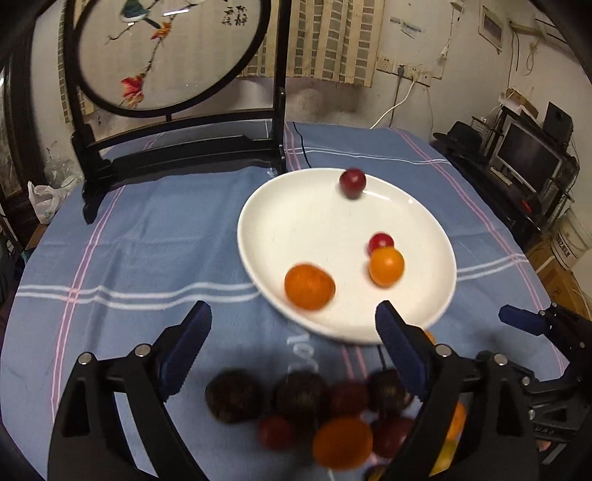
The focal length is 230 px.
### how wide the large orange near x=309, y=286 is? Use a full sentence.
The estimated width of the large orange near x=309, y=286 is 4.2 cm.

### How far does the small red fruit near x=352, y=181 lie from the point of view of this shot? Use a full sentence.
In camera coordinates, the small red fruit near x=352, y=181 has a depth of 29.9 cm.

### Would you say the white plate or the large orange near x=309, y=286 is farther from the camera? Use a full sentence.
Between the white plate and the large orange near x=309, y=286, the more distant from the lens is the white plate.

